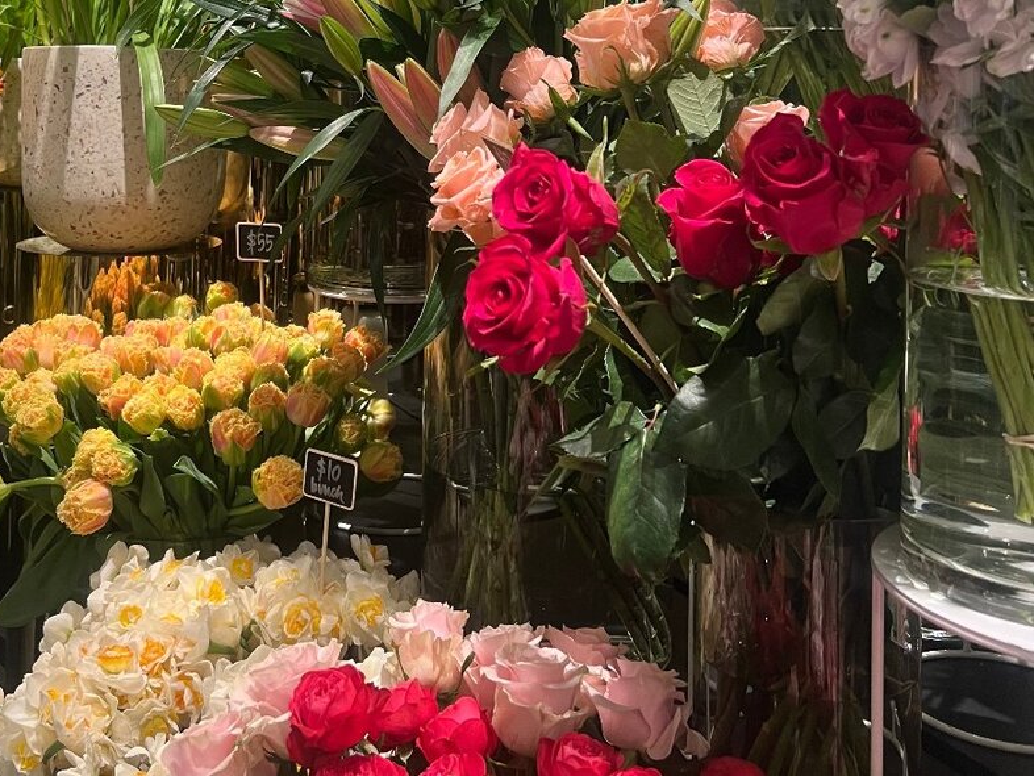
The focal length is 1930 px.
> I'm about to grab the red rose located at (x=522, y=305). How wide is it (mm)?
The width across the red rose located at (x=522, y=305) works out to 85 millimeters.
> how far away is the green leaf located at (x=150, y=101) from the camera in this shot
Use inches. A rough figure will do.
Seen from the camera, the green leaf located at (x=150, y=101) lies at a depth of 85 inches.
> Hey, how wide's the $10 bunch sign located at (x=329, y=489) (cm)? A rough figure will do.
The real-world width of the $10 bunch sign located at (x=329, y=489) is close to 4 centimeters.
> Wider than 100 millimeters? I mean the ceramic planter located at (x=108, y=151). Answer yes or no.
Yes.
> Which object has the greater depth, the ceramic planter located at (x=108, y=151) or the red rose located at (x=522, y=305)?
Comparing how far the ceramic planter located at (x=108, y=151) and the red rose located at (x=522, y=305) are from the camera, the farther is the ceramic planter.
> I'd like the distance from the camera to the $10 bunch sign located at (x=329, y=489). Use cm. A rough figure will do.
The camera sees the $10 bunch sign located at (x=329, y=489) at a depth of 164 centimeters.
